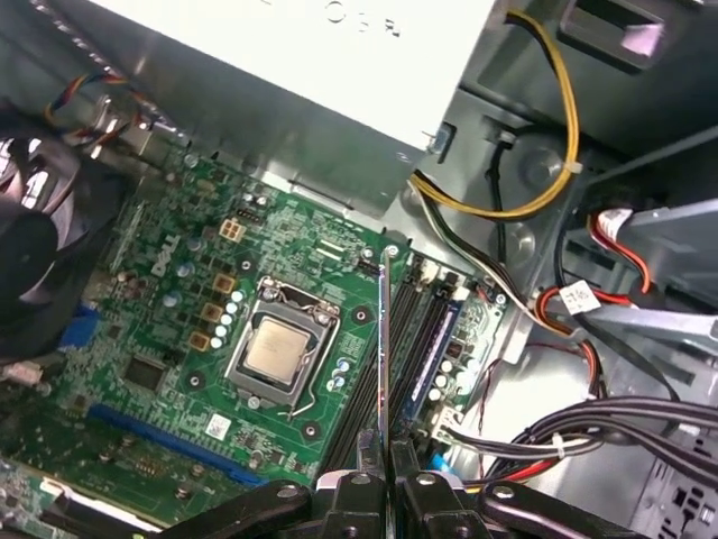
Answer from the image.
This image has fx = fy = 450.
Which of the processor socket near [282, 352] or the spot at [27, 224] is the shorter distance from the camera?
spot at [27, 224]
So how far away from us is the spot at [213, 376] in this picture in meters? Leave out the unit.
0.265
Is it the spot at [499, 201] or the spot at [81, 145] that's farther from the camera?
spot at [499, 201]
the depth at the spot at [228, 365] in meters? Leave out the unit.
0.261
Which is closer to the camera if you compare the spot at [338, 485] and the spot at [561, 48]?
spot at [338, 485]
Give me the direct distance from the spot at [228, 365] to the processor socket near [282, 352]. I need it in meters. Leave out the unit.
0.033
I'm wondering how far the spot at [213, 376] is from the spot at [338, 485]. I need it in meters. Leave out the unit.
0.181
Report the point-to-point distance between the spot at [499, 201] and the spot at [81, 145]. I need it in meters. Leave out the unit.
0.234
